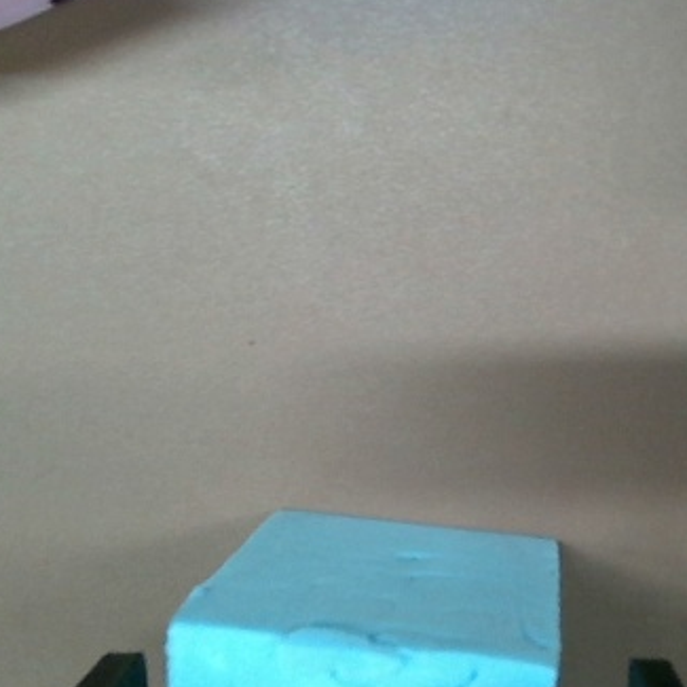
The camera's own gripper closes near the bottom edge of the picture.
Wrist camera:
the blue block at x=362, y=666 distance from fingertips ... 38 millimeters.
